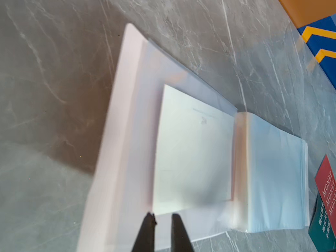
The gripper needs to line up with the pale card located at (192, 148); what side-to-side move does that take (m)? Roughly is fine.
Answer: 0.03 metres right, approximately.
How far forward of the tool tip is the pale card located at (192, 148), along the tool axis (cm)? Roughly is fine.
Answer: 14 centimetres or so.
